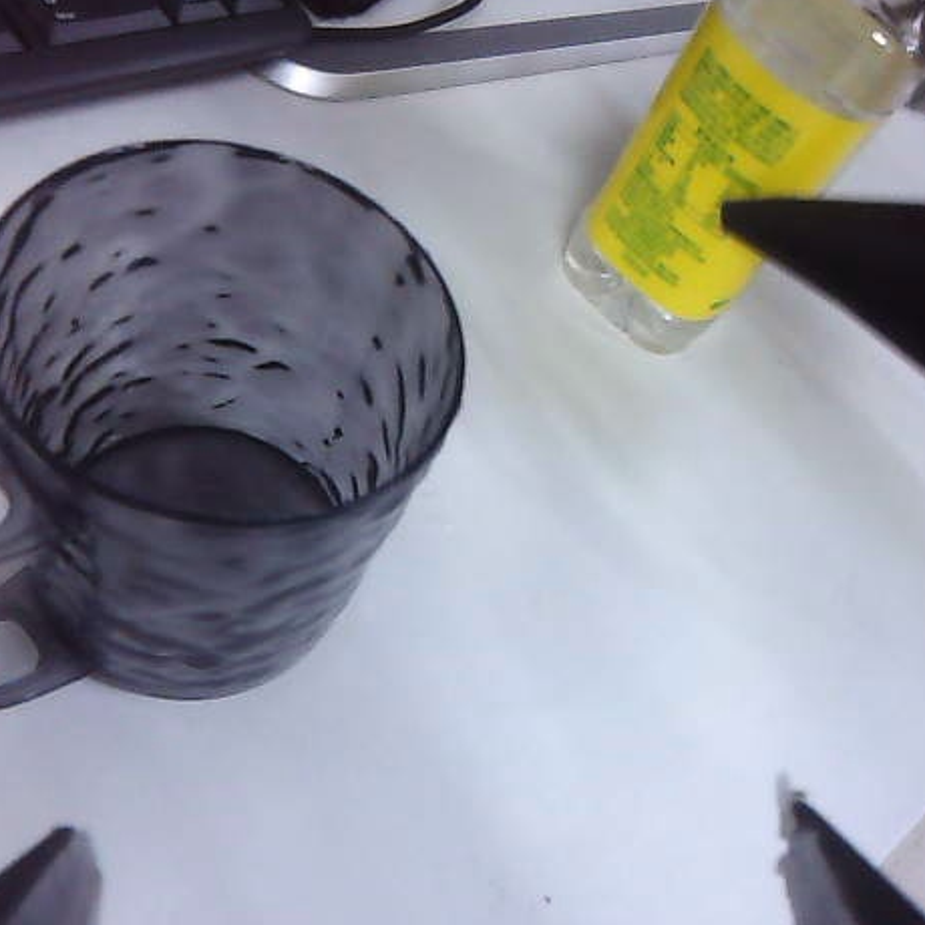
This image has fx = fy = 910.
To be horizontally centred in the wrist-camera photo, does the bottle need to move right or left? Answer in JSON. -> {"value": "left"}
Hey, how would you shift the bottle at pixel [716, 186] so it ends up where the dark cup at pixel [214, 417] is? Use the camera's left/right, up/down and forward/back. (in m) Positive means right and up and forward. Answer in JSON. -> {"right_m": -0.135, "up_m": -0.067, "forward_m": -0.021}
